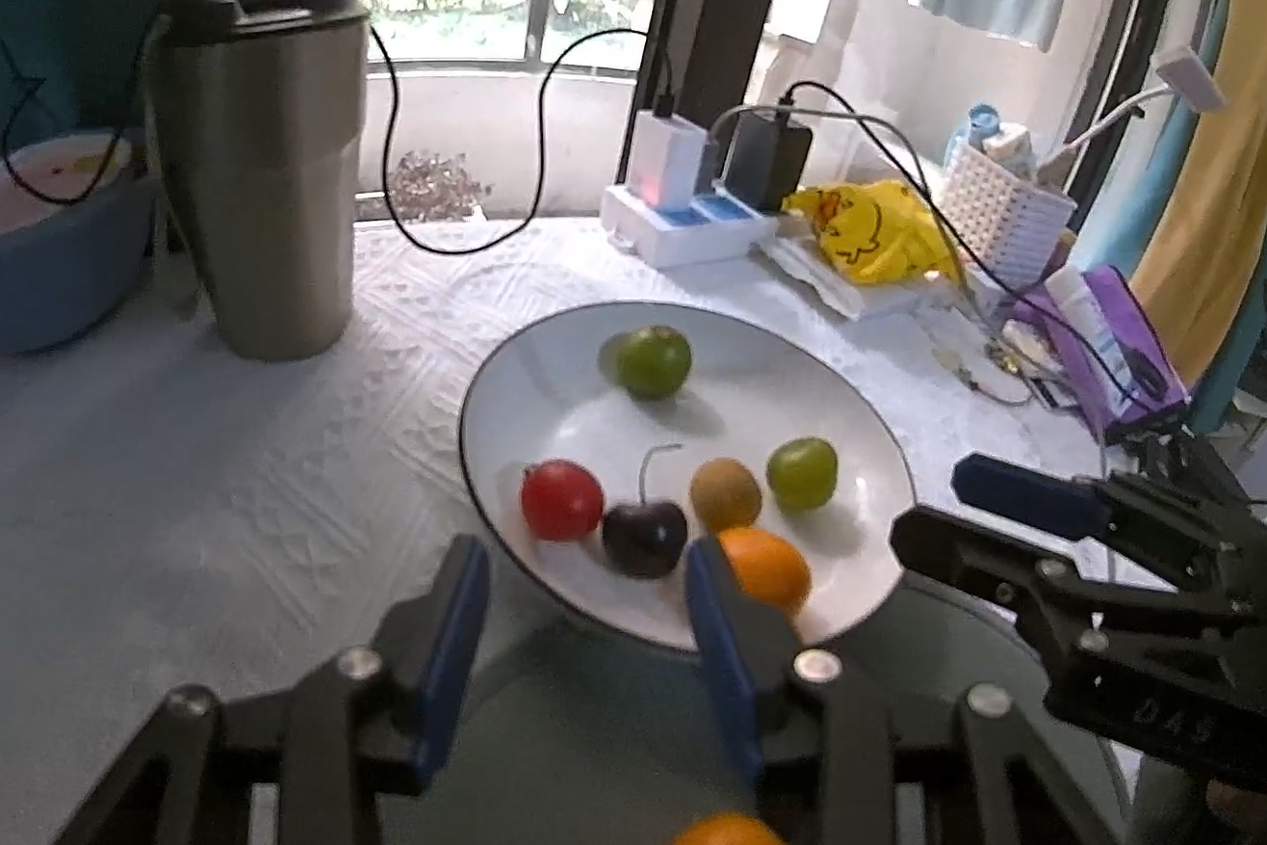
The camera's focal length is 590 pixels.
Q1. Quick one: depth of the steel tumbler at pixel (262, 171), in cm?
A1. 18.5 centimetres

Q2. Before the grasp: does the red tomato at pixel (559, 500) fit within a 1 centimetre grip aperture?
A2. No

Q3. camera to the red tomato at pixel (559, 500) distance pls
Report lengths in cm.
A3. 18.5 centimetres

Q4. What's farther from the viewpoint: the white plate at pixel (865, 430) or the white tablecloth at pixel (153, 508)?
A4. The white plate

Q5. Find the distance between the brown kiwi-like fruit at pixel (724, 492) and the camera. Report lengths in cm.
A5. 20.2 centimetres

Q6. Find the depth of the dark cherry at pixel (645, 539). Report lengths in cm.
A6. 18.0 centimetres

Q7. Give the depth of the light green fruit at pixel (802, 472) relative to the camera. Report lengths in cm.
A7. 20.8 centimetres

